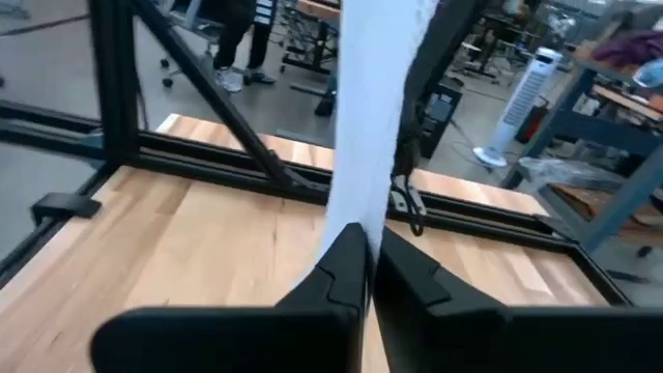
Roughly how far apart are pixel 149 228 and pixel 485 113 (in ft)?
13.119

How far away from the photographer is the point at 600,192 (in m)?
1.508

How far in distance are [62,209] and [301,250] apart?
0.266 meters

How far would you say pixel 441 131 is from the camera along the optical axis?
232.9 centimetres

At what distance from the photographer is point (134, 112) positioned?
1.401ft

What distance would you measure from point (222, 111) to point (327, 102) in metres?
2.144

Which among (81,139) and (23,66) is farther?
(23,66)

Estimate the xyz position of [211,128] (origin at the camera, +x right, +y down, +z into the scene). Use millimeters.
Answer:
(-211, -97, 595)

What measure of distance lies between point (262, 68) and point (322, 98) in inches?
24.98

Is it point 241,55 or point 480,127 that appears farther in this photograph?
point 480,127

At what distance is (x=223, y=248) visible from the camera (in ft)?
1.256

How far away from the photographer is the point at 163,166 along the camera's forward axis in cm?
46.0

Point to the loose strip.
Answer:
[353,211]

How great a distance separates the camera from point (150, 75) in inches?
88.82

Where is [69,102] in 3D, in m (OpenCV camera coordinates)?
(-1.375, -0.430, 1.750)

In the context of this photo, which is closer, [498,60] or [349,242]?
[349,242]

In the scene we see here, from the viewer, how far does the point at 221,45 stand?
221.9 cm

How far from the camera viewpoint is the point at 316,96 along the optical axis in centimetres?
276.1
